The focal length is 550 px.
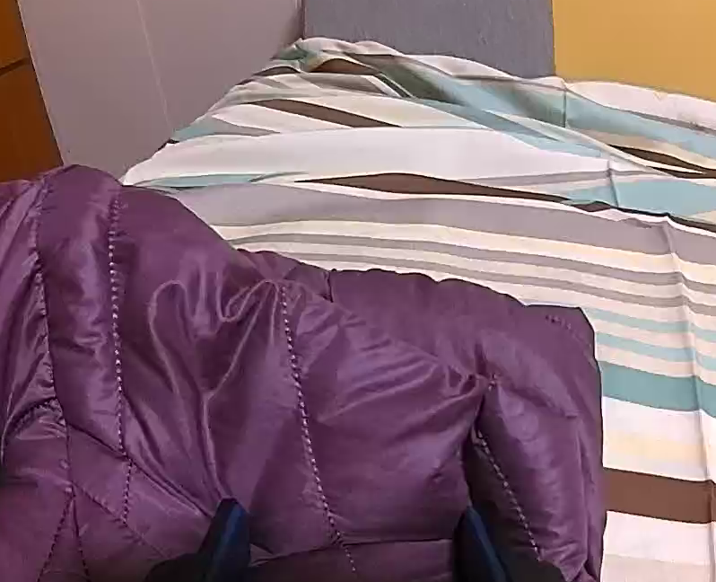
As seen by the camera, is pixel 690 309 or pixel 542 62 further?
pixel 542 62

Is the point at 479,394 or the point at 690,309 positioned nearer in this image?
the point at 479,394

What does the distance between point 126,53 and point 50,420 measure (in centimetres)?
140.4

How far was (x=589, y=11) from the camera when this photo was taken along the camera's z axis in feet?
2.261

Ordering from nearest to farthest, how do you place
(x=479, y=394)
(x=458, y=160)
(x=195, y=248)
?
1. (x=479, y=394)
2. (x=195, y=248)
3. (x=458, y=160)

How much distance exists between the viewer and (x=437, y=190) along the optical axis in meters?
0.352

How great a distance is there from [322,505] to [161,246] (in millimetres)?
78

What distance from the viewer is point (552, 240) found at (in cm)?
27.8

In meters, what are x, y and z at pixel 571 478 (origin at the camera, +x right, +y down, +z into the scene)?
(0.050, 0.041, 0.115)

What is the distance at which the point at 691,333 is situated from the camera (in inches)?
8.31

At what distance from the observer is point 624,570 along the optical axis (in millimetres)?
130

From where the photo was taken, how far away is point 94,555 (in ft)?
0.373

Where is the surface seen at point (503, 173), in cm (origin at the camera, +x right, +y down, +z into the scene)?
(11.0, -9.2, 40.8)

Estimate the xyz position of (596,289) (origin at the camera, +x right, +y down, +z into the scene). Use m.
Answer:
(0.110, -0.004, 0.241)

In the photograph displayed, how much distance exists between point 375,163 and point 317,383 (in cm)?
32.7

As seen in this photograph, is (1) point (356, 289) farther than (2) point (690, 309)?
No

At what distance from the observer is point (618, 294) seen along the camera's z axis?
0.238 meters

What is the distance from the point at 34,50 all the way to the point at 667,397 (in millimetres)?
1705

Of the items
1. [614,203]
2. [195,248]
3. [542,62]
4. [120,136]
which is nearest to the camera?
[195,248]

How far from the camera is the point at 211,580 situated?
0.268 ft

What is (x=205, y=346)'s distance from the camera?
0.128m

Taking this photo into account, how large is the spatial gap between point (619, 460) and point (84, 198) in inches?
7.63

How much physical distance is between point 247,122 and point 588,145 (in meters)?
0.389
